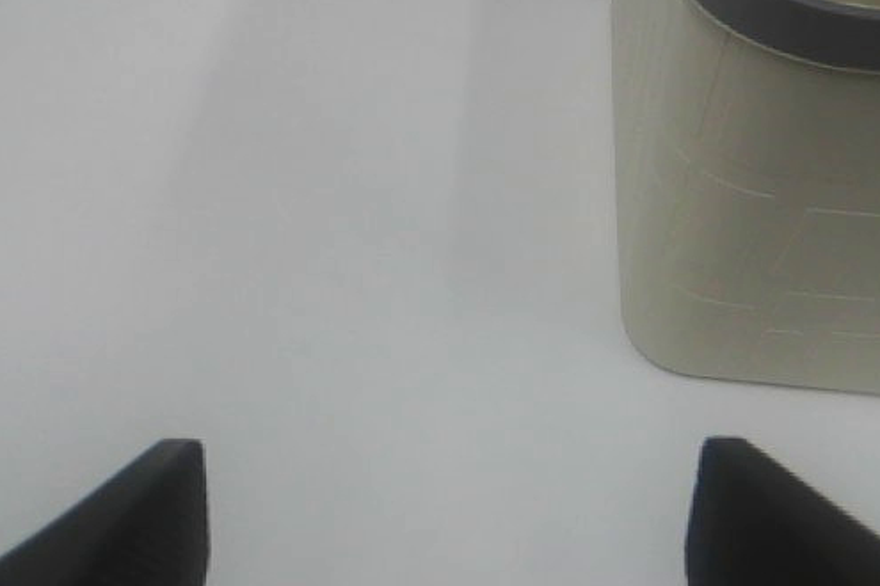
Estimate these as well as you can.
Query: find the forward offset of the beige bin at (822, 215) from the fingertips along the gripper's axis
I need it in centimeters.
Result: 19.0 centimeters more.
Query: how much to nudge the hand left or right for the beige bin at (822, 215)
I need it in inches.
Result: 5.2 inches right, more or less.
